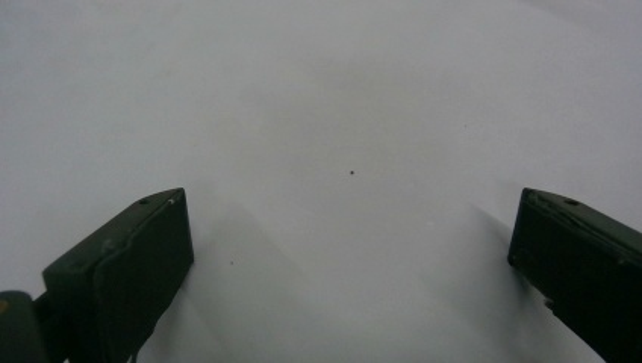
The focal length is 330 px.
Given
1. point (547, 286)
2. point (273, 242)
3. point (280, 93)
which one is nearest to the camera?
point (547, 286)

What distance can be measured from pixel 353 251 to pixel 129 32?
13.1 centimetres

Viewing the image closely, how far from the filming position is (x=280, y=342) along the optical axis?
0.286 ft

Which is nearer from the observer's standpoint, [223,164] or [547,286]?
[547,286]

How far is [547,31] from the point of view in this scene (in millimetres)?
137

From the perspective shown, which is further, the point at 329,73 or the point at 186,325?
the point at 329,73

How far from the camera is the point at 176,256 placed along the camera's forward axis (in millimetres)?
78

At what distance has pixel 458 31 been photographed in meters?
0.14

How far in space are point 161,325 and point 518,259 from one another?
3.86 inches

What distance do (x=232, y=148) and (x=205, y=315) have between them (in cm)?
5.3

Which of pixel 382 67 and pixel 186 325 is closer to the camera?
pixel 186 325

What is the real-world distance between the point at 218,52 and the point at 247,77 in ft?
0.06

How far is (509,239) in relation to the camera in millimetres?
99

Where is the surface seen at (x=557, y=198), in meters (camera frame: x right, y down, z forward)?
(0.054, 0.004, 0.075)

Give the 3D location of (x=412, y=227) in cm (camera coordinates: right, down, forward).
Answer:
(2.8, 1.4, 10.0)

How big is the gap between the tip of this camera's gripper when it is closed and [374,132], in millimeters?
26

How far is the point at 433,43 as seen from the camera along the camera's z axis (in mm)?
134

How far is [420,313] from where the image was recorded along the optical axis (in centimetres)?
9.0

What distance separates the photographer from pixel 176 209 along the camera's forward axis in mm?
78

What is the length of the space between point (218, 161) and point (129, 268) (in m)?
0.06

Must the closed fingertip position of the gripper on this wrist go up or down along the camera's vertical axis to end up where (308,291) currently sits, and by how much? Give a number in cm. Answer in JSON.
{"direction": "down", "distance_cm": 2.5}

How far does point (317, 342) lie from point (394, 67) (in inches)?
4.00

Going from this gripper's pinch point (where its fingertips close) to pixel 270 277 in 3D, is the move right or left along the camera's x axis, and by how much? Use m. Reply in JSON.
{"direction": "left", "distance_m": 0.023}

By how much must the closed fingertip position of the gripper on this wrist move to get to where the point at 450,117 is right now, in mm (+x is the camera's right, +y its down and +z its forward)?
(38, -30, 6)

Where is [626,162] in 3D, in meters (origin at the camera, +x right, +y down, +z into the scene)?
(0.102, -0.006, 0.109)

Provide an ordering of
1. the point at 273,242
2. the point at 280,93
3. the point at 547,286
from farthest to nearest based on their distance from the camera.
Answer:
the point at 280,93 → the point at 273,242 → the point at 547,286

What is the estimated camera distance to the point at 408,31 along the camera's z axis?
137mm
